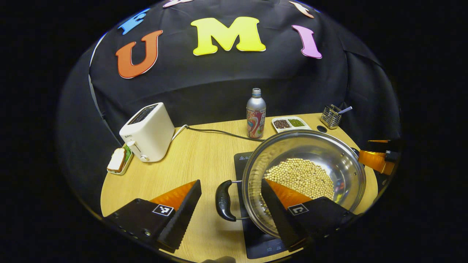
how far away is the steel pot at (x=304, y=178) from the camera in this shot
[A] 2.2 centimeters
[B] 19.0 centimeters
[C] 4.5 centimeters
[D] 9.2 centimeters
B

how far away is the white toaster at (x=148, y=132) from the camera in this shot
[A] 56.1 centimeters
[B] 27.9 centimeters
B

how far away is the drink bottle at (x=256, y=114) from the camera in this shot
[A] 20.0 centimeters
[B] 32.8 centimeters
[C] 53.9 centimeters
B

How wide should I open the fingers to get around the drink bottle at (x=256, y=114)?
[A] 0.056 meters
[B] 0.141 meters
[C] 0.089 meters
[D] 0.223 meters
A

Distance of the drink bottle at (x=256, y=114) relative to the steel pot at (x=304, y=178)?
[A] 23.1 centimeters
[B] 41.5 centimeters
A

